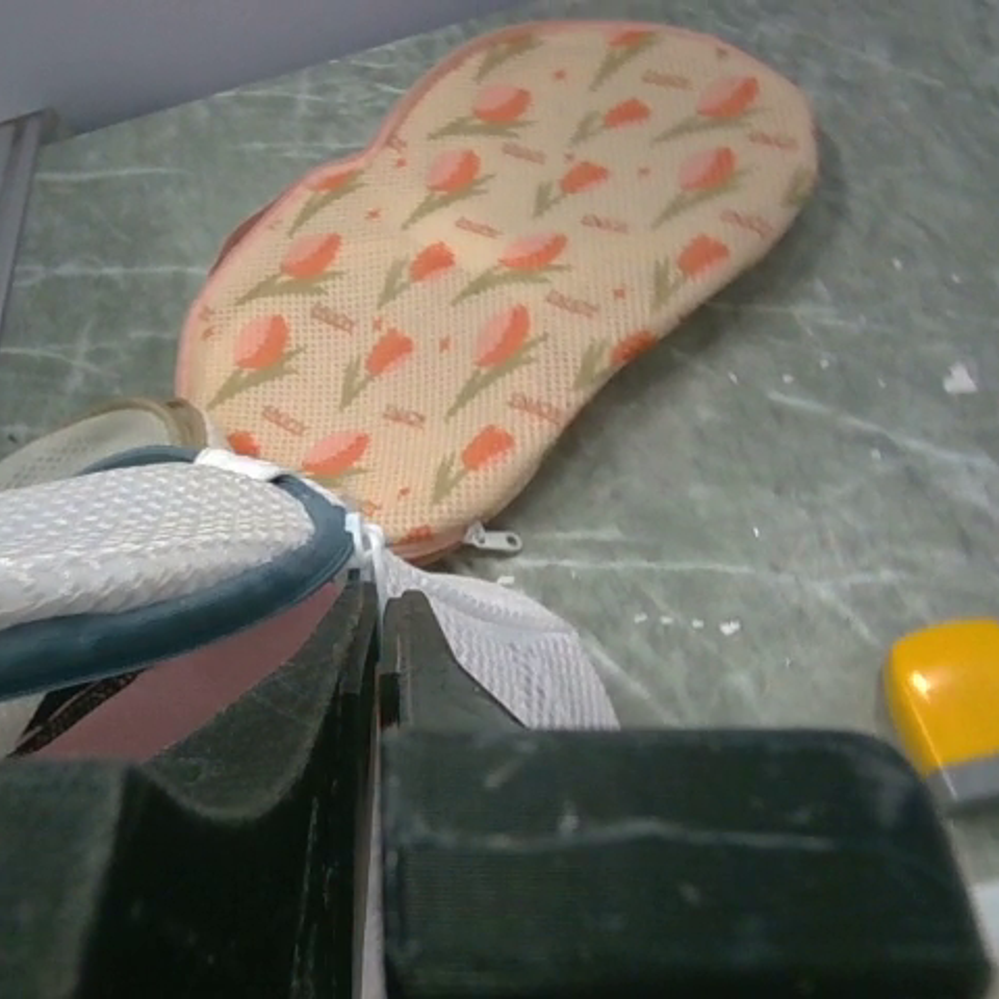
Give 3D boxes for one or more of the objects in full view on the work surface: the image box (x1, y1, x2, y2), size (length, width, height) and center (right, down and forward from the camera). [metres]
orange tulip print insole: [177, 23, 816, 560]; [0.282, 0.183, 0.044]; [0.002, -0.109, 0.402] m

